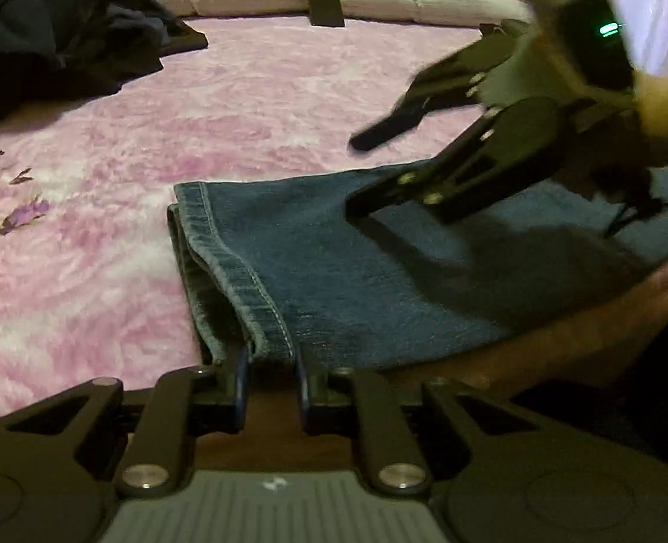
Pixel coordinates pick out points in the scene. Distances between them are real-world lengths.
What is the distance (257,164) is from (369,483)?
33.8 cm

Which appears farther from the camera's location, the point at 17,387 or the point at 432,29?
the point at 432,29

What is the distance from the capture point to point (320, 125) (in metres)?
0.456

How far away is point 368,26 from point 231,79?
21.84 inches

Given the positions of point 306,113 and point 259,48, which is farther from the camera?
point 259,48

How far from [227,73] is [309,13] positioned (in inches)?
17.50

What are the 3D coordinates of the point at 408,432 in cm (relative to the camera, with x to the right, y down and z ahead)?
(1.4, 3.0, 7.7)

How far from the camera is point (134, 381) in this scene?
0.183 metres

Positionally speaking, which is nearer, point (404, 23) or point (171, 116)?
point (171, 116)

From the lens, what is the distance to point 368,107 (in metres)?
0.522

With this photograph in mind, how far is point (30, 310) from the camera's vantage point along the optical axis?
0.193m

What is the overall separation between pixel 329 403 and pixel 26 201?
290 mm

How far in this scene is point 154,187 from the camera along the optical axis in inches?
11.97

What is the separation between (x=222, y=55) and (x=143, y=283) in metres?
0.501

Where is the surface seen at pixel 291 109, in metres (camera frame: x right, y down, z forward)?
(-0.047, -0.187, 0.478)

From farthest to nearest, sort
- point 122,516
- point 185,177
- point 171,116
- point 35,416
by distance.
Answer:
point 171,116
point 185,177
point 35,416
point 122,516

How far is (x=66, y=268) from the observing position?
8.73 inches

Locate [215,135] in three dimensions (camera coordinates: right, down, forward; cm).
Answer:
(-11.3, -13.2, 39.7)

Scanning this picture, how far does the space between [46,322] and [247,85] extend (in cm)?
41.8

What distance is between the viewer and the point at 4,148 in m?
0.312

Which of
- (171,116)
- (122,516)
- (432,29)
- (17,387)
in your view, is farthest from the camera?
(432,29)

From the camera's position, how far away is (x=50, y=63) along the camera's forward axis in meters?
0.347

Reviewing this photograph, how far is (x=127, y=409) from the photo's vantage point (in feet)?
0.279
